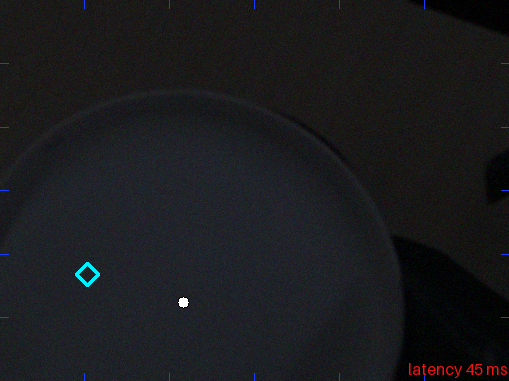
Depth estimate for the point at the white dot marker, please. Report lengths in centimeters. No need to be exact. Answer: 8 centimetres
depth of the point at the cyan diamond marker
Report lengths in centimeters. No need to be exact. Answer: 8 centimetres
